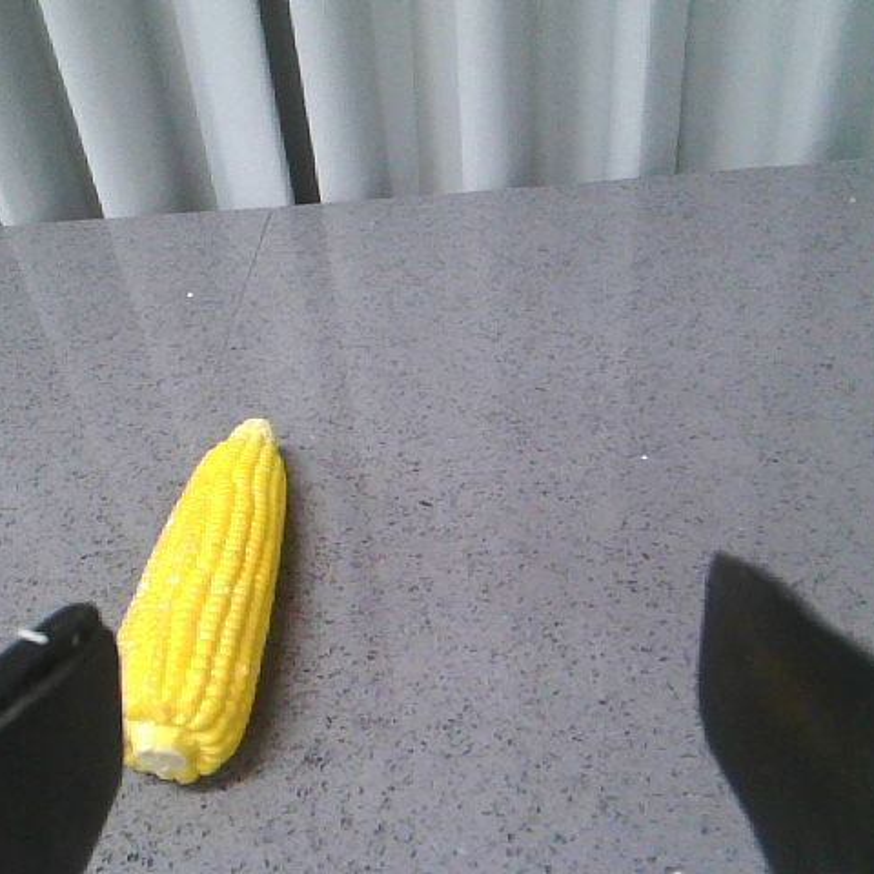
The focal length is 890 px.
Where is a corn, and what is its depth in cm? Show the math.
Pixel: (192, 636)
Edge pixels: (140, 584), (270, 611)
Span in the image = √((270 − 140)² + (611 − 584)²) = 133 px
Actual span ≈ 4.8 cm
Depth = focal length × actual span / span in the image = 890 × 4.8 / 133 = 32.1 cm
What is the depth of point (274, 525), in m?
0.368
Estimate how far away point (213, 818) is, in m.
0.299
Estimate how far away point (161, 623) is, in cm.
30.6
